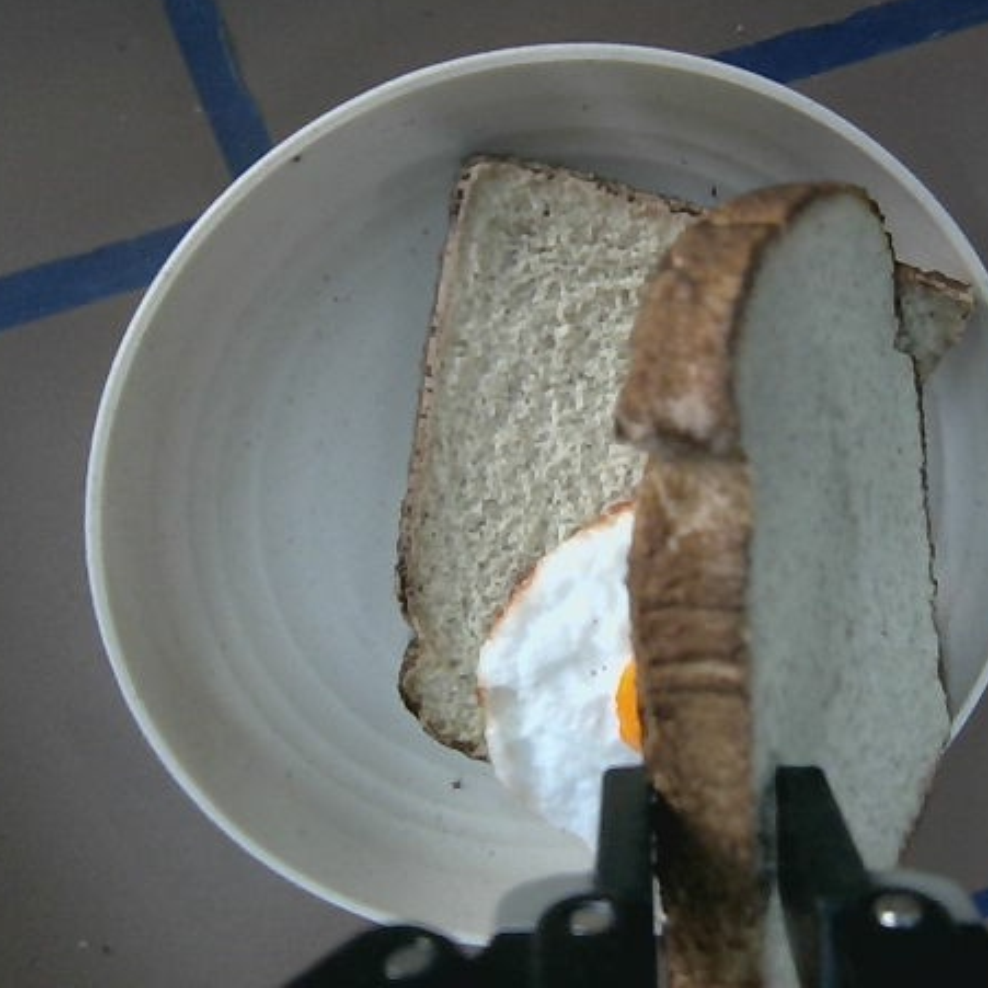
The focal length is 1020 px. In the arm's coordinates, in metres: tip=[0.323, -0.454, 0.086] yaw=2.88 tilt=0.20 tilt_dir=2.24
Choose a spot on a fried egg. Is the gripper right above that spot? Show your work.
Fried egg: at (557, 684)
Spot straight below the gripper: (714, 829)
Offset right in the image ≈ -0.020 m
Offset up in the image ≈ -0.004 m
Image right, in the arm's axes = (cos(yaw), sin(yaw)) = (cos(2.88), sin(2.88)) = (-0.966, 0.259)
Image up, in the arm's axes = (-sin(yaw), cos(yaw)) = (-0.259, -0.966)
Move = offset right × image right + offset up × image up = -0.020 × (-0.966, 0.259) + (-0.004) × (-0.259, -0.966) = (0.020, -0.001) m
Target = tip + move = (0.323, -0.454) + (0.020, -0.001) = (0.343, -0.455) m
Length of the move = √(0.020² + (-0.001)²) = 0.02002 m
Lined up (within 0.02 m)? 0.02002 ≥ 0.02, so no
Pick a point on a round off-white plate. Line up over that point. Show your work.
Round off-white plate: at (220, 594)
Spot straight below the gripper: (714, 829)
Offset right in the image ≈ -0.090 m
Offset up in the image ≈ 0.018 m
Image right, in the arm's axes = (cos(yaw), sin(yaw)) = (cos(2.88), sin(2.88)) = (-0.966, 0.259)
Image up, in the arm's axes = (-sin(yaw), cos(yaw)) = (-0.259, -0.966)
Move = offset right × image right + offset up × image up = -0.090 × (-0.966, 0.259) + 0.018 × (-0.259, -0.966) = (0.082, -0.041) m
Target = tip + move = (0.323, -0.454) + (0.082, -0.041) = (0.405, -0.495) m
Length of the move = √(0.082² + (-0.041)²) = 0.092 m
Already lined up (within 0.02 m)? 0.092 ≥ 0.02, so no
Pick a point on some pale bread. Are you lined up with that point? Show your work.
Pale bread: at (824, 594)
Spot straight below the gripper: (714, 829)
Offset right in the image ≈ 0.018 m
Offset up in the image ≈ 0.037 m
Image right, in the arm's axes = (cos(yaw), sin(yaw)) = (cos(2.88), sin(2.88)) = (-0.966, 0.259)
Image up, in the arm's axes = (-sin(yaw), cos(yaw)) = (-0.259, -0.966)
Move = offset right × image right + offset up × image up = 0.018 × (-0.966, 0.259) + 0.037 × (-0.259, -0.966) = (-0.027, -0.031) m
Target = tip + move = (0.323, -0.454) + (-0.027, -0.031) = (0.296, -0.485) m
Length of the move = √((-0.027)² + (-0.031)²) = 0.041 m
Lined up (within 0.02 m)? 0.041 ≥ 0.02, so no
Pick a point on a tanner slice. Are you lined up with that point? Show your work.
Tanner slice: at (540, 417)
Spot straight below the gripper: (714, 829)
Offset right in the image ≈ -0.021 m
Offset up in the image ≈ 0.054 m
Image right, in the arm's axes = (cos(yaw), sin(yaw)) = (cos(2.88), sin(2.88)) = (-0.966, 0.259)
Image up, in the arm's axes = (-sin(yaw), cos(yaw)) = (-0.259, -0.966)
Move = offset right × image right + offset up × image up = -0.021 × (-0.966, 0.259) + 0.054 × (-0.259, -0.966) = (0.006, -0.058) m
Target = tip + move = (0.323, -0.454) + (0.006, -0.058) = (0.329, -0.512) m
Length of the move = √(0.006² + (-0.058)²) = 0.058 m
Lined up (within 0.02 m)? 0.058 ≥ 0.02, so no
